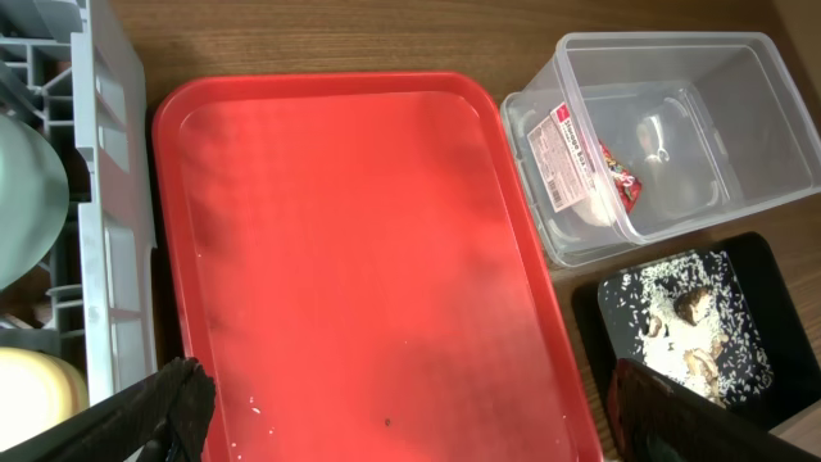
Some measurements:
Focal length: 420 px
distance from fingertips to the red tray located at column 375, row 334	24.0 cm
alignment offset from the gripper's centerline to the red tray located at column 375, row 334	left by 2.8 cm; down by 14.5 cm
